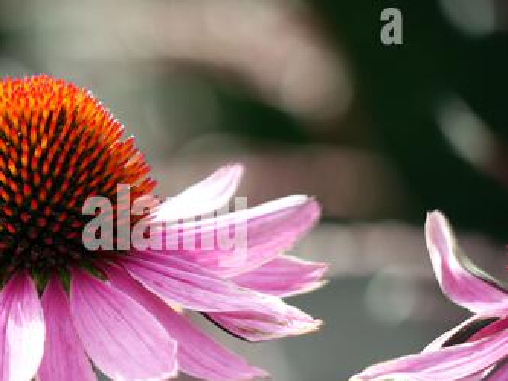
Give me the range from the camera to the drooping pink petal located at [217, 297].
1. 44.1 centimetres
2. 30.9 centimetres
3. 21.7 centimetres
3. 21.7 centimetres
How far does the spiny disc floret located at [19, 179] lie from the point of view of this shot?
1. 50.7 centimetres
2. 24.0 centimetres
2. 24.0 centimetres
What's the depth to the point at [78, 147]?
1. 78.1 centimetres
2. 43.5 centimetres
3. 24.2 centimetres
3. 24.2 centimetres
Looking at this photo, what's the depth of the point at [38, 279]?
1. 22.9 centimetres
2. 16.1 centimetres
1. 22.9 centimetres
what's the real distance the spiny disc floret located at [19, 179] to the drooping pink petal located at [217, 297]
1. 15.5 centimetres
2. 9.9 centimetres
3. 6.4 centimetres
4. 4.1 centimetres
4. 4.1 centimetres
